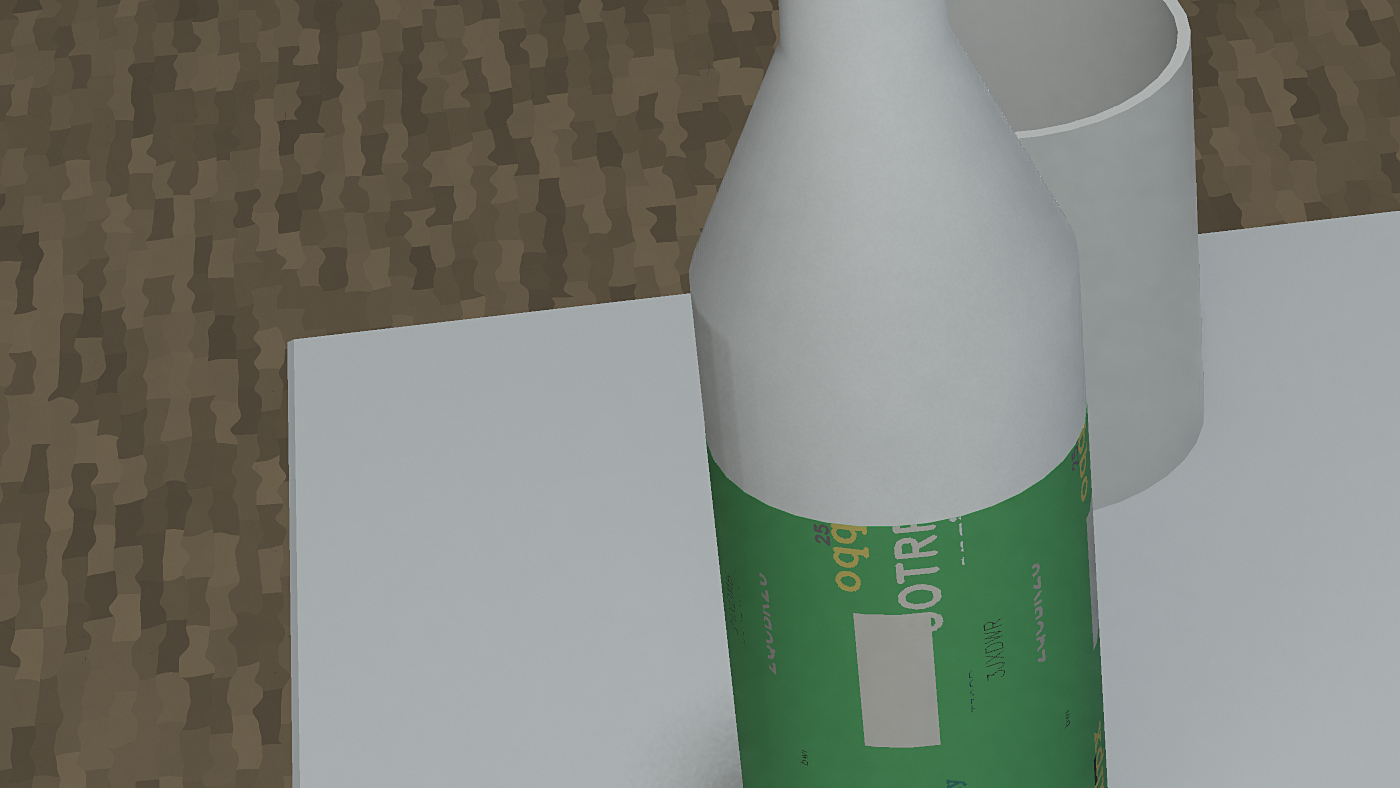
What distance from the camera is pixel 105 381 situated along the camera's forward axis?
9.711 feet

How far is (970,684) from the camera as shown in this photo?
0.968m

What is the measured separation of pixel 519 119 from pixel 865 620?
2.227 m

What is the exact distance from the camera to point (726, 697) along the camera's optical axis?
114.9 cm

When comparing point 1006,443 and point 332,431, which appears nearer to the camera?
point 1006,443

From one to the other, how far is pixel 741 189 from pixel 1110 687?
24.7 cm

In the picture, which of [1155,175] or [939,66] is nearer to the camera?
[939,66]

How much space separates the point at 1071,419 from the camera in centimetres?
95.7

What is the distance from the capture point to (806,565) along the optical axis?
956 millimetres

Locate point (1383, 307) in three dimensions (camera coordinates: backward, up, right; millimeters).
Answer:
(-1258, 22, 175)

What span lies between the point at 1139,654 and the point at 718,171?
6.428 ft

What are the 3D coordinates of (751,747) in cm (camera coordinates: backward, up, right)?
(-100.3, -7.2, 1.1)

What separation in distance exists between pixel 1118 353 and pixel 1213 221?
1837 mm

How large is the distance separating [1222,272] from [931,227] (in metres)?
0.370

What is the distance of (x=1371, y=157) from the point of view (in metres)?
3.041

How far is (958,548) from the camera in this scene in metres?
0.949

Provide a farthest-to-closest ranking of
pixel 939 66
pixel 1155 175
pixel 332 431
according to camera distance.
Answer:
pixel 332 431
pixel 1155 175
pixel 939 66

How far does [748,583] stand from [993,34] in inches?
11.12

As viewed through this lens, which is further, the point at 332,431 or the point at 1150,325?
the point at 332,431

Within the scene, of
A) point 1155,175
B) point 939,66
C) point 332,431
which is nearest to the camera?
point 939,66

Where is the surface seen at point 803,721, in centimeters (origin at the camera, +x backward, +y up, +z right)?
(-98.1, -6.5, 2.1)

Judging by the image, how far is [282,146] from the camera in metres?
3.167

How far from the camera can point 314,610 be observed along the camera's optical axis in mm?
1191
